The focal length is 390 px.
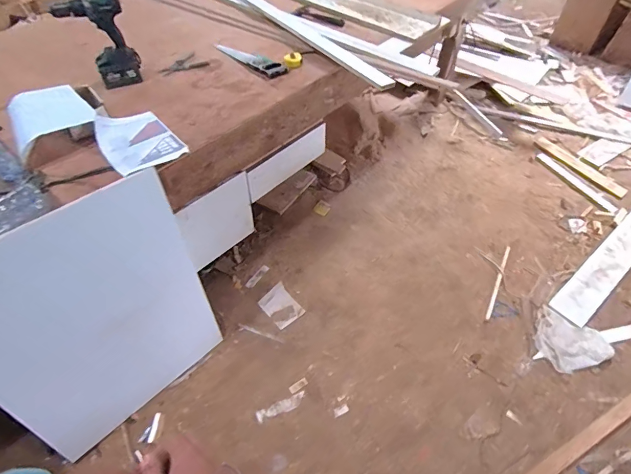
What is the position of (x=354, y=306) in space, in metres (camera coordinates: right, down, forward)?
(0.173, 0.306, 1.724)

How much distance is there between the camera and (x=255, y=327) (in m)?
1.685

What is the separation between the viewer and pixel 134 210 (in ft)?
3.844

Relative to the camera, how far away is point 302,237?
2.036 m

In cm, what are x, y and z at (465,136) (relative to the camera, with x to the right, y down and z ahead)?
(95.4, -63.7, 248.8)

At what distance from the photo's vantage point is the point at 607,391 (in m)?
1.520

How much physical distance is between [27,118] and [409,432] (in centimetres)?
157.7

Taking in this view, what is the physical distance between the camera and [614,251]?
193.3 centimetres

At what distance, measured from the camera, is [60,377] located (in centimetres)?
123.8

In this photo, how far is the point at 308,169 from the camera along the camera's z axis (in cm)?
222.9

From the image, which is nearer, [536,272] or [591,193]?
[536,272]

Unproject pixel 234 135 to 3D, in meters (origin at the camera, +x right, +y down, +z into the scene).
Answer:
(-0.274, -0.346, 1.328)

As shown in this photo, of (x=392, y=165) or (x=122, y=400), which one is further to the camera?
(x=392, y=165)

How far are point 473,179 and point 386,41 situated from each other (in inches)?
40.41

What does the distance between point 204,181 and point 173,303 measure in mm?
478

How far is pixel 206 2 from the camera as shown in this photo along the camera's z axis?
5.563 ft

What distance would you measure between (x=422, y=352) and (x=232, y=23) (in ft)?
5.423

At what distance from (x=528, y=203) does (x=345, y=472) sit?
5.592ft

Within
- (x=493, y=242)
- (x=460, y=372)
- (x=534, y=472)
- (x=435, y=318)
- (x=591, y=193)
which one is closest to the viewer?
(x=534, y=472)

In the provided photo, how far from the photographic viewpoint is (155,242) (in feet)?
4.311

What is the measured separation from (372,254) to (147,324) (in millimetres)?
1075

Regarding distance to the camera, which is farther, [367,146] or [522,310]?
[367,146]

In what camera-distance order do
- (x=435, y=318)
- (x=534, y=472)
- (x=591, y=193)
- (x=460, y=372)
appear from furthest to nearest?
(x=591, y=193), (x=435, y=318), (x=460, y=372), (x=534, y=472)
